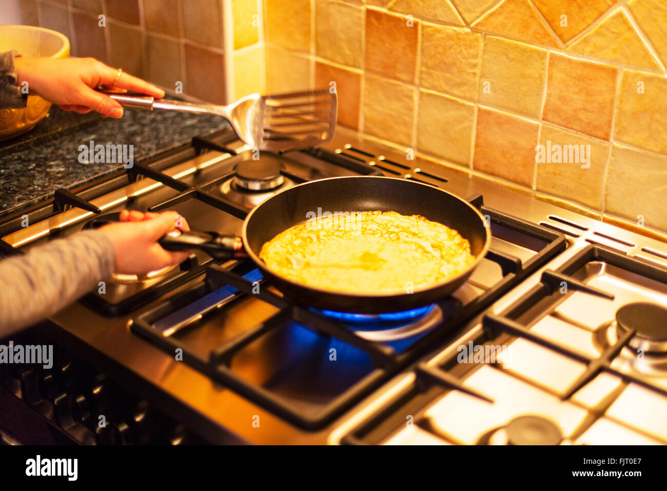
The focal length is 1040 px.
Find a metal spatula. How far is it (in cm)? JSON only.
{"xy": [260, 117], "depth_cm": 121.7}
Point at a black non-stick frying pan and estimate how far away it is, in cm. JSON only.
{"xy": [333, 202], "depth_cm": 114.5}
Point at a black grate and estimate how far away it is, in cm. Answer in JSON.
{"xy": [334, 328], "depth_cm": 94.5}
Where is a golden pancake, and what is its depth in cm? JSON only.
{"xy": [367, 253], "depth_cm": 105.4}
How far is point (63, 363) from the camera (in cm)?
100.8
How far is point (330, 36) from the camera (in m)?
1.312
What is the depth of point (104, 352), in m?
0.954
